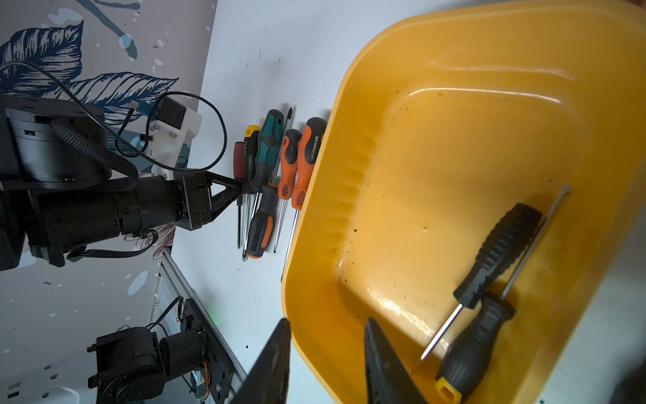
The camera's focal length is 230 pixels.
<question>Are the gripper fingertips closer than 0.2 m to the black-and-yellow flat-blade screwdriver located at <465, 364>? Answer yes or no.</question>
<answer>yes</answer>
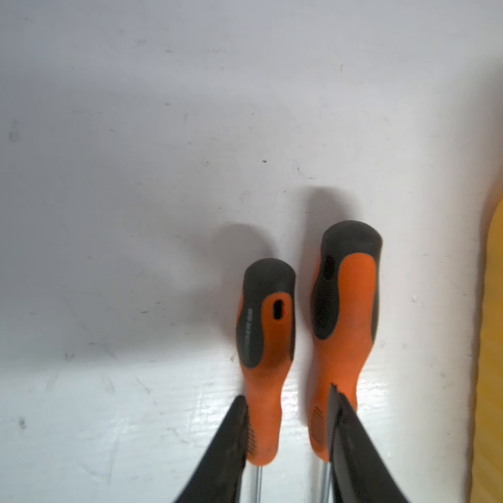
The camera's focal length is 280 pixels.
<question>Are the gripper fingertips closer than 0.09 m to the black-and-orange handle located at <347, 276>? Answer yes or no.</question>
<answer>yes</answer>
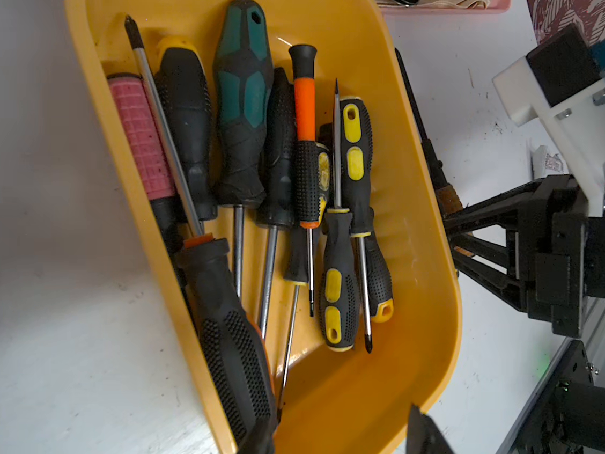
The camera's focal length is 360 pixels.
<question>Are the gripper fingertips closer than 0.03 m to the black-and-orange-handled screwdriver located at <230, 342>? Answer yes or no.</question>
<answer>no</answer>
